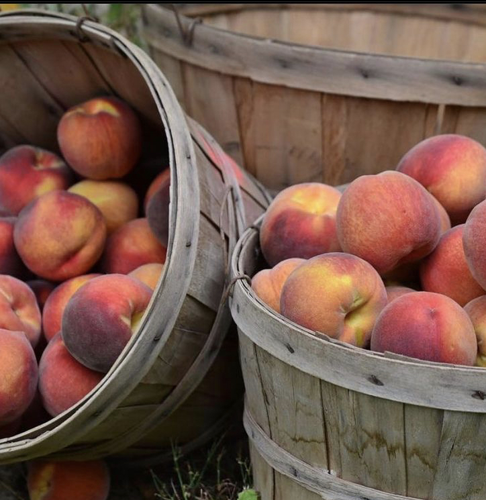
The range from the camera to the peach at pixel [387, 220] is 734 mm.
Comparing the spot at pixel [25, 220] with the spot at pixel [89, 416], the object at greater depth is the spot at pixel [25, 220].
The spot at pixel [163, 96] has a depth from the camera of 808 mm.
